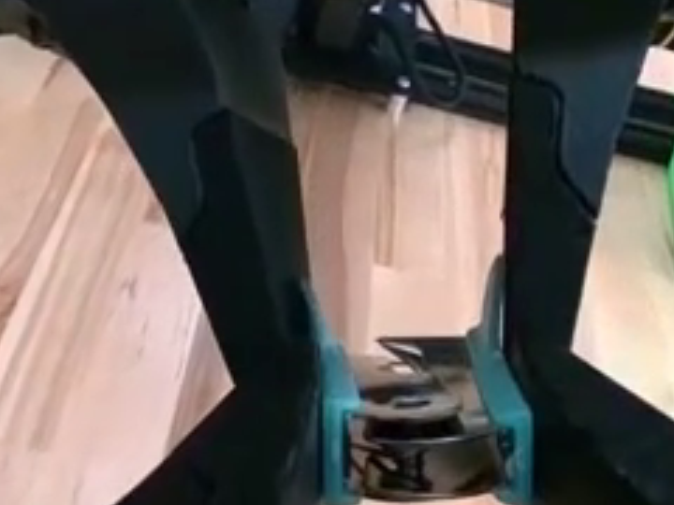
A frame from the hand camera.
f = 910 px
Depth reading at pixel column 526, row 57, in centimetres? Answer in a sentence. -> Pixel column 526, row 57 sits about 11.1 centimeters away.
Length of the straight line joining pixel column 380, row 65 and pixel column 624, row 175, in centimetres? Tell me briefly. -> approx 19.3 centimeters
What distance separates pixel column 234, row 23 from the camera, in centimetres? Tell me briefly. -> Looks like 13.4 centimeters.
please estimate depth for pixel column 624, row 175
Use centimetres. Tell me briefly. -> About 65.5 centimeters from the camera.
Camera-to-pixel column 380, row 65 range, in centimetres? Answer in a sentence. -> The depth is 64.0 centimeters.
